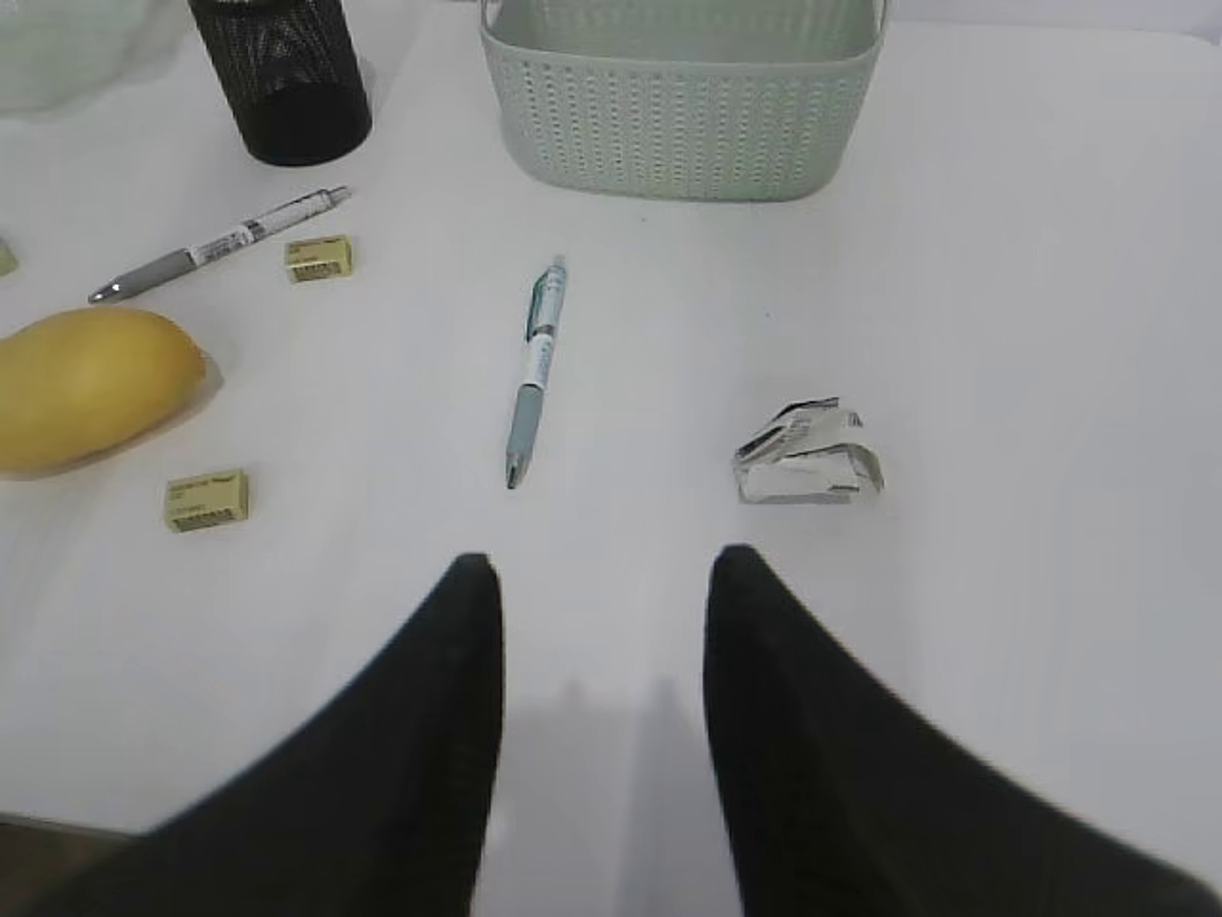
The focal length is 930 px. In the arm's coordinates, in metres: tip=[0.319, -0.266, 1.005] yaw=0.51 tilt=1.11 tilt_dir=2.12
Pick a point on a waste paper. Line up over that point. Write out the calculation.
Waste paper: at (806, 457)
Spot straight below the gripper: below the picture
Error right in the picture ≈ 0.076 m
Error up in the picture ≈ 0.182 m
Picture right, in the arm's axes = (cos(yaw), sin(yaw)) = (cos(0.51), sin(0.51)) = (0.873, 0.488)
Picture up, in the arm's axes = (-sin(yaw), cos(yaw)) = (-0.488, 0.873)
Move = error right × picture right + error up × picture up = 0.076 × (0.873, 0.488) + 0.182 × (-0.488, 0.873) = (-0.022, 0.196) m
New position = tip + move = (0.319, -0.266) + (-0.022, 0.196) = (0.297, -0.070) m
Length of the move = √((-0.022)² + 0.196²) = 0.197 m
Already lined up (within 0.02 m)? 0.197 ≥ 0.02, so no
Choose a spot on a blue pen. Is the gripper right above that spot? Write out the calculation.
Blue pen: at (537, 365)
Spot straight below the gripper: below the picture
Error right in the picture ≈ -0.040 m
Error up in the picture ≈ 0.239 m
Picture right, in the arm's axes = (cos(yaw), sin(yaw)) = (cos(0.51), sin(0.51)) = (0.873, 0.488)
Picture up, in the arm's axes = (-sin(yaw), cos(yaw)) = (-0.488, 0.873)
Move = error right × picture right + error up × picture up = -0.040 × (0.873, 0.488) + 0.239 × (-0.488, 0.873) = (-0.152, 0.189) m
New position = tip + move = (0.319, -0.266) + (-0.152, 0.189) = (0.167, -0.077) m
Length of the move = √((-0.152)² + 0.189²) = 0.243 m
Lined up (within 0.02 m)? 0.243 ≥ 0.02, so no
